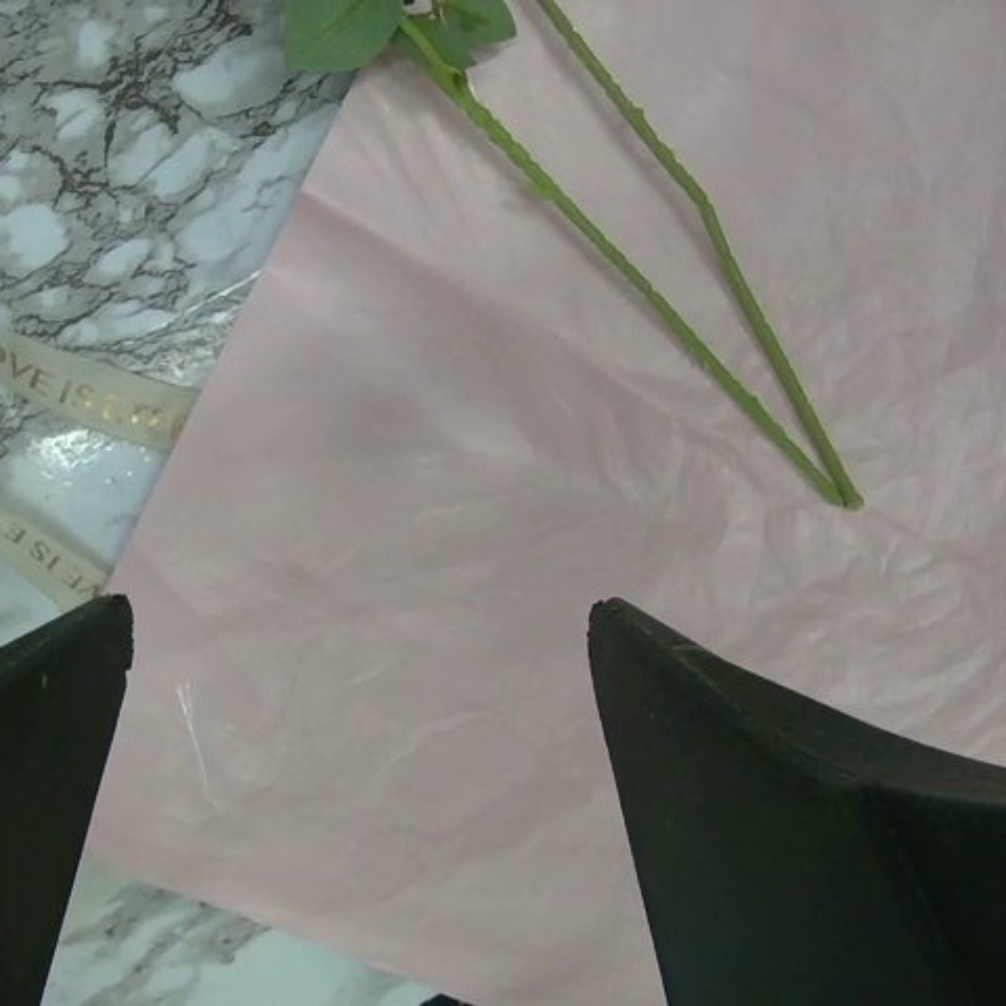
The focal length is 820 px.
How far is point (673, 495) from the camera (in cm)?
33.1
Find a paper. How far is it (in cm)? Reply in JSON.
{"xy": [449, 445], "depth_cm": 31.4}
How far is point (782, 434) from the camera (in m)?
0.331
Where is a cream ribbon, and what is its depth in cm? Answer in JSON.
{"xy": [107, 399], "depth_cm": 30.1}
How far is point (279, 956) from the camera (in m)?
0.360
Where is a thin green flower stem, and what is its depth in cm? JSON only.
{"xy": [766, 336], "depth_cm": 32.0}
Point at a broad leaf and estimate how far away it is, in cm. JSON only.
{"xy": [332, 32], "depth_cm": 25.3}
